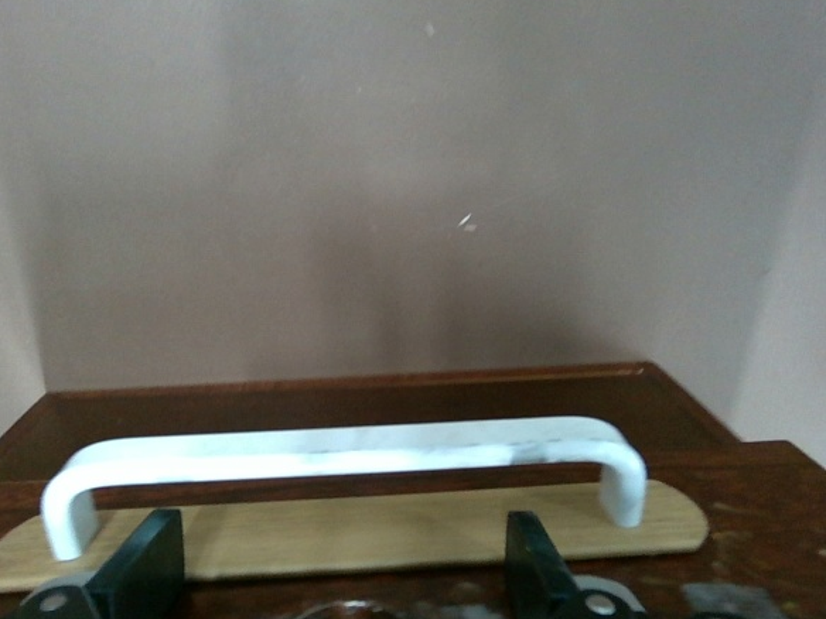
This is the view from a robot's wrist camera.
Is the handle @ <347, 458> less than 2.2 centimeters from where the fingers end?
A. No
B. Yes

A

